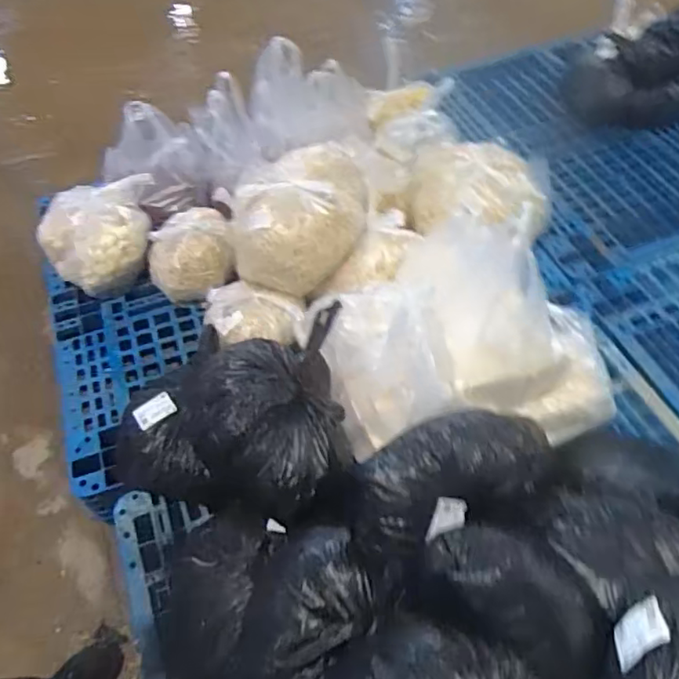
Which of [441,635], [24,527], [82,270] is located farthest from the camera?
[82,270]

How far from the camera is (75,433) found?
130.4 centimetres

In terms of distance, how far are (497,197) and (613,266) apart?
369 mm

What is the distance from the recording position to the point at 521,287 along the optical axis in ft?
3.218

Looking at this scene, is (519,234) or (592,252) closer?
(519,234)

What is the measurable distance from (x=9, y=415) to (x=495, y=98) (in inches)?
66.11

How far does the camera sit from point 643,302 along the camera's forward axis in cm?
143.4

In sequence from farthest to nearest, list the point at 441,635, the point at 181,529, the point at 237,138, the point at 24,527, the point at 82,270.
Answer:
1. the point at 237,138
2. the point at 82,270
3. the point at 24,527
4. the point at 181,529
5. the point at 441,635

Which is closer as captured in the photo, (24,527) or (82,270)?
(24,527)

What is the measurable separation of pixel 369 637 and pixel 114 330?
3.232 ft

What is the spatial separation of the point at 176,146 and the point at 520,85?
1113 mm

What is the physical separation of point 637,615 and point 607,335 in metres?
0.835

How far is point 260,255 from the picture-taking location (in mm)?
1338

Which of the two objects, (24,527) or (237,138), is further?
(237,138)

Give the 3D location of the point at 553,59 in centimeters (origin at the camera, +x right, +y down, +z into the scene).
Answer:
(68.0, -89.2, 193.8)

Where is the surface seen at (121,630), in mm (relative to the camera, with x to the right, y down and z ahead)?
(-429, 572, 1195)

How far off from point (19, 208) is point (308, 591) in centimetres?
187.3

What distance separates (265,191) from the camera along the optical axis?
1313 millimetres

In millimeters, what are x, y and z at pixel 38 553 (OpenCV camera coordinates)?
(-633, 450, 1282)

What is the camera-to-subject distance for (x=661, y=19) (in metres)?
1.875

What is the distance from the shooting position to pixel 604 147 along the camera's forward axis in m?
1.804

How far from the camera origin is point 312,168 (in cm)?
135.9

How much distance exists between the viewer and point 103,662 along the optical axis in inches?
45.33
